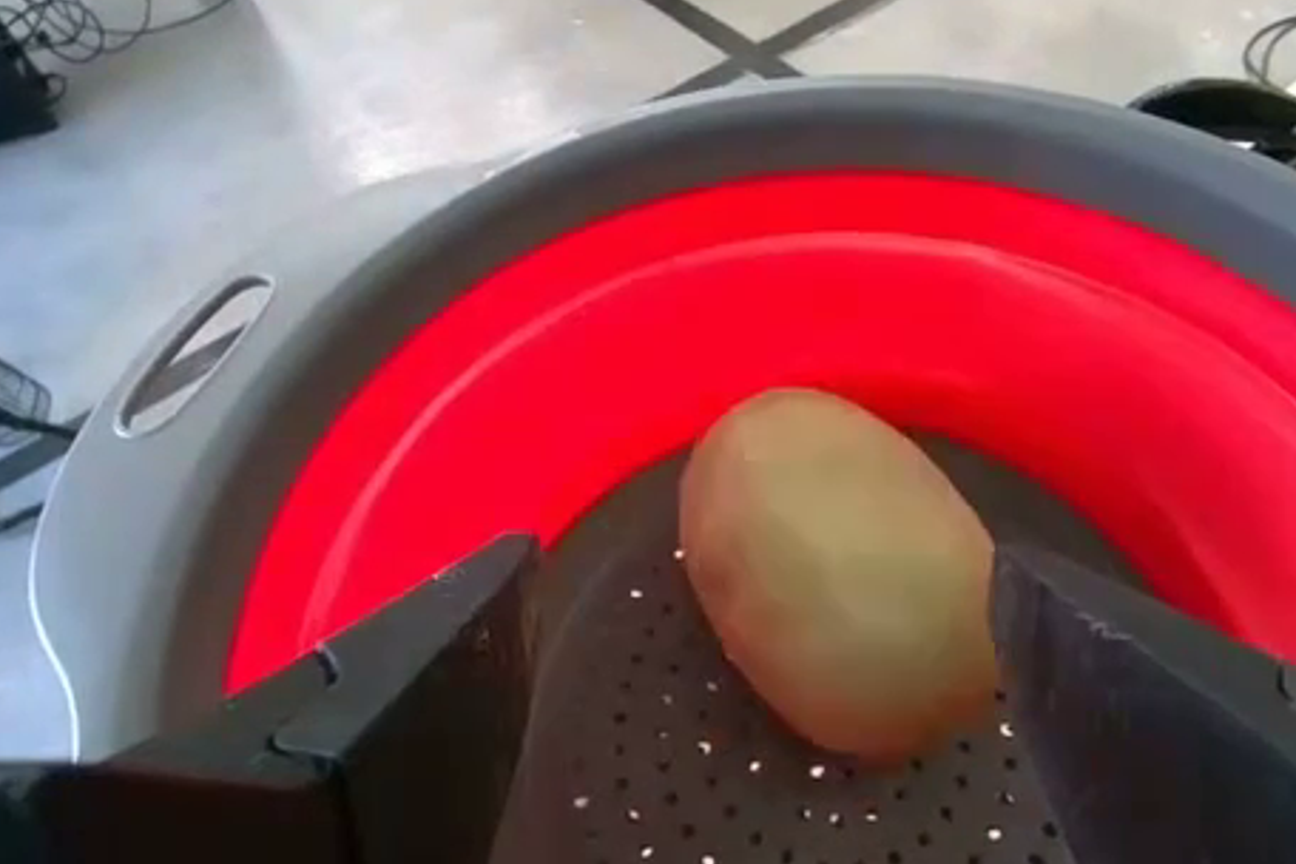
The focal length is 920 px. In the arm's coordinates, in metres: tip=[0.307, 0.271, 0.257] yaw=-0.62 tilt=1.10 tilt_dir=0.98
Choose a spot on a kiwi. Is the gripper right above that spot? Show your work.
Kiwi: pixel (837, 544)
Spot straight below the gripper: (771, 820)
Offset right in the image ≈ 0.013 m
Offset up in the image ≈ 0.029 m
Image right, in the arm's axes = (cos(yaw), sin(yaw)) = (cos(-0.62), sin(-0.62)) = (0.814, -0.581)
Image up, in the arm's axes = (-sin(yaw), cos(yaw)) = (0.581, 0.814)
Move = offset right · image right + offset up · image up = 0.013 · (0.814, -0.581) + 0.029 · (0.581, 0.814) = (0.027, 0.016) m
New position = tip + move = (0.307, 0.271) + (0.027, 0.016) = (0.334, 0.287) m
Distance to move = √(0.027² + 0.016²) = 0.031 m
Lined up (within 0.02 m)? 0.031 ≥ 0.02, so no
